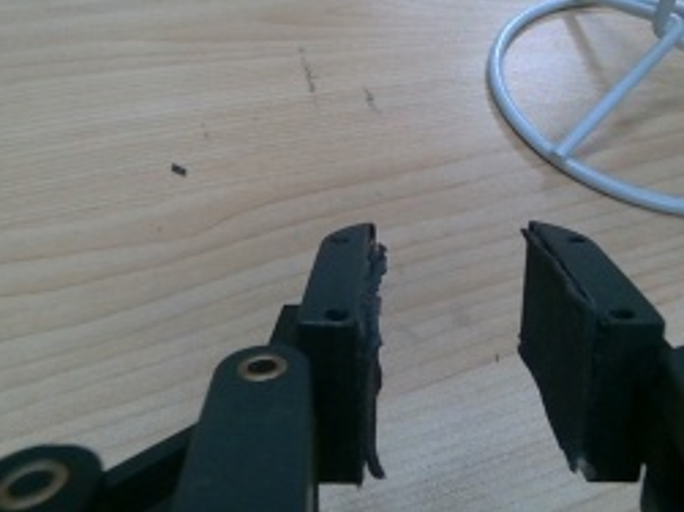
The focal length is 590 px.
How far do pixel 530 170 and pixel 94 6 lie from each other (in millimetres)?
206

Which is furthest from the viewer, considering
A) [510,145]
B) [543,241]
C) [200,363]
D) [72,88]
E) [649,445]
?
[72,88]

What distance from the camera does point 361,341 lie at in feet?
0.250

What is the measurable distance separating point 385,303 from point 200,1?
180 millimetres

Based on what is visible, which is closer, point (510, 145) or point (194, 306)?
point (194, 306)

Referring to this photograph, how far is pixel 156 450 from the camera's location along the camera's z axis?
0.072 metres

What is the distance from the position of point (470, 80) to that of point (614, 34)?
3.16 inches

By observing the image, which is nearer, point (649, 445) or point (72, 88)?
point (649, 445)

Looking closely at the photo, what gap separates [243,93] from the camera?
23.4 centimetres

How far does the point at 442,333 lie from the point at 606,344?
0.099 meters

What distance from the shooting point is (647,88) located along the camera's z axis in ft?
0.771

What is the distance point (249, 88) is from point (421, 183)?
0.082m

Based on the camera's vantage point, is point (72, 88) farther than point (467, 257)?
Yes

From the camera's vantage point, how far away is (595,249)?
8.9 centimetres

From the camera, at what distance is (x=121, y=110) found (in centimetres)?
23.0

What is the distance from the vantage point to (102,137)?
0.724ft

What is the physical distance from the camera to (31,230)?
196mm

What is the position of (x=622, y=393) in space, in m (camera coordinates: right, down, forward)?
(0.037, 0.018, 0.075)

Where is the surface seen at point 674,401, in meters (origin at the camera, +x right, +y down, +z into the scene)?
(0.038, 0.017, 0.066)

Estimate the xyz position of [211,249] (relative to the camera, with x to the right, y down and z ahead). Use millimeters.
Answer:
(-41, -2, 190)

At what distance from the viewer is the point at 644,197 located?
19.5cm

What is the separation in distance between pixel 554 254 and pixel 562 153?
126 millimetres

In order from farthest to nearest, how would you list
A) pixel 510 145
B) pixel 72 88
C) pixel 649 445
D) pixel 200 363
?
pixel 72 88, pixel 510 145, pixel 200 363, pixel 649 445
